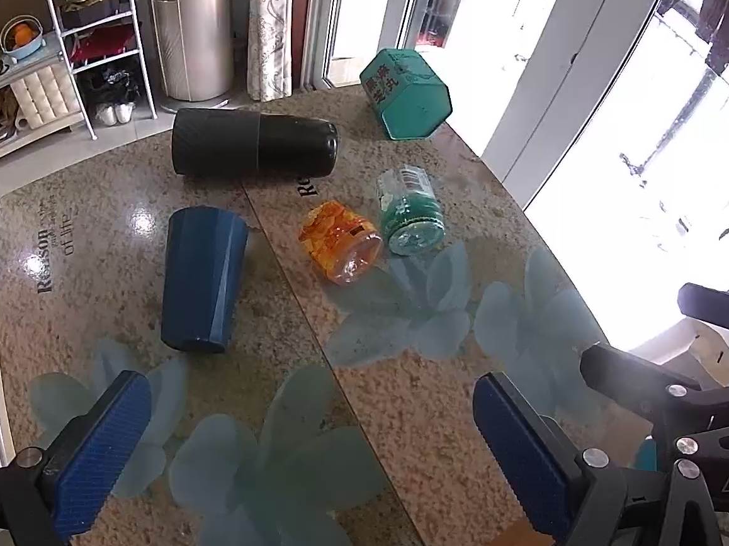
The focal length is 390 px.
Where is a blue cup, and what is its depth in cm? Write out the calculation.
Location: (205, 245)
Endpoints: (165, 275), (239, 283)
Span in the image = sqrt((239 - 165)^2 + (283 - 275)^2) = 74 px
Real span ≈ 6.5 cm
Distance = focal length * real span / span in the image = 390 * 6.5 / 74 = 34.3 cm
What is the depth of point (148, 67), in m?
1.455
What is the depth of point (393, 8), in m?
0.961
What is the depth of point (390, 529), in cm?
27.3
